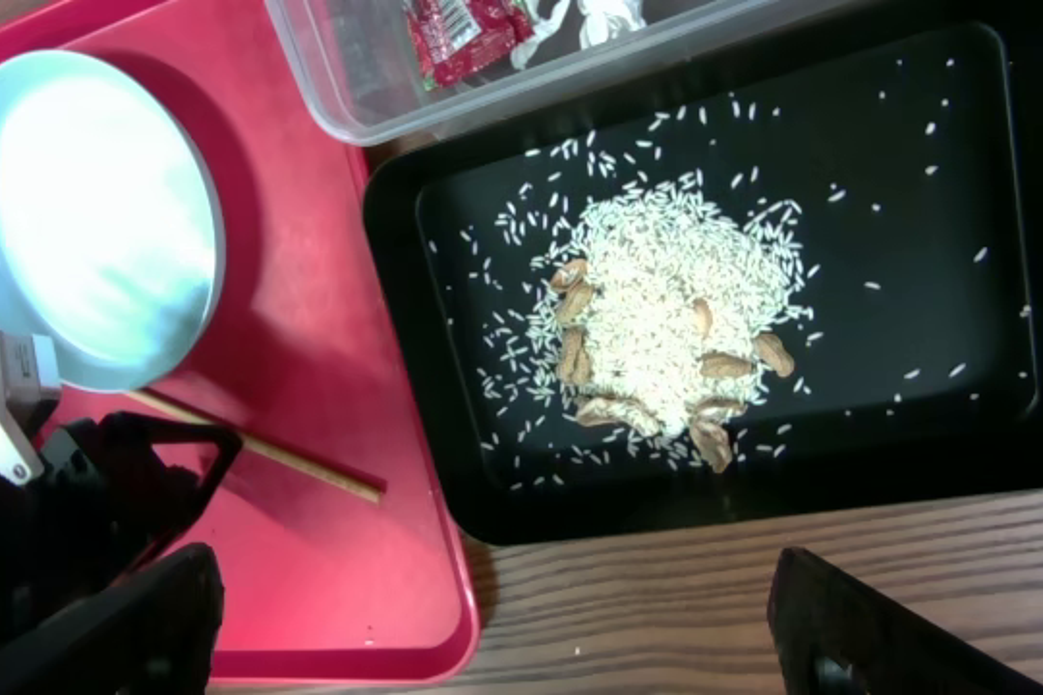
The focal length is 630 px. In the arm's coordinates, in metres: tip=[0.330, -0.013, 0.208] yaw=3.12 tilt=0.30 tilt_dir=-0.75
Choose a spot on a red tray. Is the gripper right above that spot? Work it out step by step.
Red tray: at (352, 611)
Spot straight below the gripper: (599, 322)
Offset right in the image ≈ -0.143 m
Offset up in the image ≈ -0.188 m
Image right, in the arm's axes = (cos(yaw), sin(yaw)) = (cos(3.12), sin(3.12)) = (-1.000, 0.022)
Image up, in the arm's axes = (-sin(yaw), cos(yaw)) = (-0.022, -1.000)
Move = offset right × image right + offset up × image up = -0.143 × (-1.000, 0.022) + (-0.188) × (-0.022, -1.000) = (0.147, 0.185) m
New position = tip + move = (0.330, -0.013) + (0.147, 0.185) = (0.477, 0.172) m
Length of the move = √(0.147² + 0.185²) = 0.236 m
Lined up (within 0.02 m)? 0.236 ≥ 0.02, so no
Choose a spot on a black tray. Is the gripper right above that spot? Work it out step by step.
Black tray: at (1016, 195)
Spot straight below the gripper: (599, 322)
Offset right in the image ≈ 0.162 m
Offset up in the image ≈ 0.059 m
Image right, in the arm's axes = (cos(yaw), sin(yaw)) = (cos(3.12), sin(3.12)) = (-1.000, 0.022)
Image up, in the arm's axes = (-sin(yaw), cos(yaw)) = (-0.022, -1.000)
Move = offset right × image right + offset up × image up = 0.162 × (-1.000, 0.022) + 0.059 × (-0.022, -1.000) = (-0.163, -0.055) m
New position = tip + move = (0.330, -0.013) + (-0.163, -0.055) = (0.167, -0.068) m
Length of the move = √((-0.163)² + (-0.055)²) = 0.172 m
Lined up (within 0.02 m)? 0.172 ≥ 0.02, so no
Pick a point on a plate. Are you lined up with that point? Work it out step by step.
Plate: at (78, 184)
Spot straight below the gripper: (599, 322)
Offset right in the image ≈ -0.295 m
Offset up in the image ≈ 0.066 m
Image right, in the arm's axes = (cos(yaw), sin(yaw)) = (cos(3.12), sin(3.12)) = (-1.000, 0.022)
Image up, in the arm's axes = (-sin(yaw), cos(yaw)) = (-0.022, -1.000)
Move = offset right × image right + offset up × image up = -0.295 × (-1.000, 0.022) + 0.066 × (-0.022, -1.000) = (0.294, -0.072) m
New position = tip + move = (0.330, -0.013) + (0.294, -0.072) = (0.624, -0.085) m
Length of the move = √(0.294² + (-0.072)²) = 0.303 m
Lined up (within 0.02 m)? 0.303 ≥ 0.02, so no
